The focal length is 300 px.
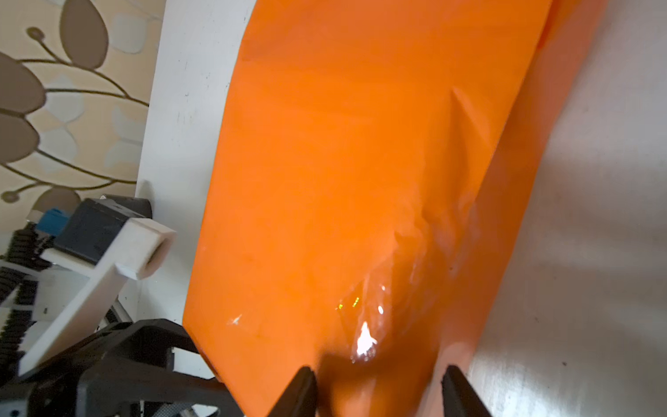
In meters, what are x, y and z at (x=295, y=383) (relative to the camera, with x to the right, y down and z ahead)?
(-0.010, 0.046, 0.086)

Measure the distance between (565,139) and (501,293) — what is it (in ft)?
0.223

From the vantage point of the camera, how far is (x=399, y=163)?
8.2cm

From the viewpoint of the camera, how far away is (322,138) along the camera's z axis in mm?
105

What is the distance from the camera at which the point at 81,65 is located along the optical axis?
1.857 feet

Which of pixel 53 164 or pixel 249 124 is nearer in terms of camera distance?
pixel 249 124

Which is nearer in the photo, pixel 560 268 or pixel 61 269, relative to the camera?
pixel 560 268

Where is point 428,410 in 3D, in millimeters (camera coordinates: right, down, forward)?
(32, 63, 95)

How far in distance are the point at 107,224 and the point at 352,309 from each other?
18.2cm

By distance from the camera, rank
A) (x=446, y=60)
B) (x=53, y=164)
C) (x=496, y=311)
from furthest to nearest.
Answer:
(x=53, y=164) > (x=496, y=311) > (x=446, y=60)

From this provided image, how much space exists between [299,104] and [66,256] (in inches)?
6.71

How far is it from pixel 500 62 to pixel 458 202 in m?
0.035

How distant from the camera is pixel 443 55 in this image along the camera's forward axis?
78 millimetres

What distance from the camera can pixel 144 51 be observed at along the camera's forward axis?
0.615 metres

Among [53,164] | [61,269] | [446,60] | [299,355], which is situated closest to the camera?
[446,60]

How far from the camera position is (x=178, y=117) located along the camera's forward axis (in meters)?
0.445

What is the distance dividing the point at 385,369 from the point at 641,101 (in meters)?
0.131

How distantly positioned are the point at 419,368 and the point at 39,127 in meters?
0.689

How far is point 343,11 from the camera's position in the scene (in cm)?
10.9

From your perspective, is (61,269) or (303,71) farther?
(61,269)

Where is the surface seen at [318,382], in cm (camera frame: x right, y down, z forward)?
(-0.4, 5.1, 9.4)

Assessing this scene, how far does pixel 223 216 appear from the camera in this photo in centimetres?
14.8

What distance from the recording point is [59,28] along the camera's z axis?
21.50 inches
